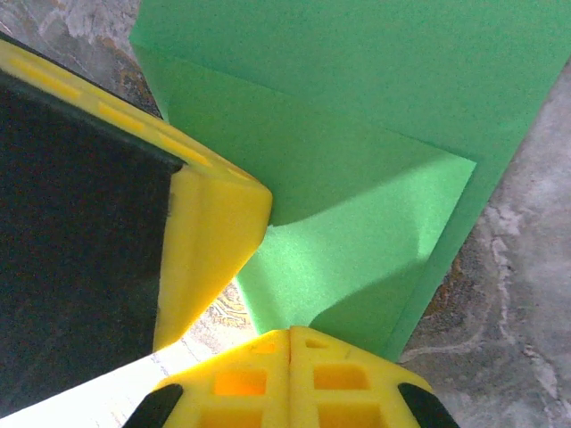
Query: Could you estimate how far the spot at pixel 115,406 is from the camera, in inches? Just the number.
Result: 5.3
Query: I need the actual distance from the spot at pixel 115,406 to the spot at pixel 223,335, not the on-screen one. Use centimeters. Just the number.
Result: 6.7
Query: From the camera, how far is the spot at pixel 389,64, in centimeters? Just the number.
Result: 7.4
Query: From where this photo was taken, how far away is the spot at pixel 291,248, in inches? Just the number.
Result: 3.5
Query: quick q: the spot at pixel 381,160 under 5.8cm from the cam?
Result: Nope
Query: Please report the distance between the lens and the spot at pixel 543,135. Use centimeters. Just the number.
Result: 6.5
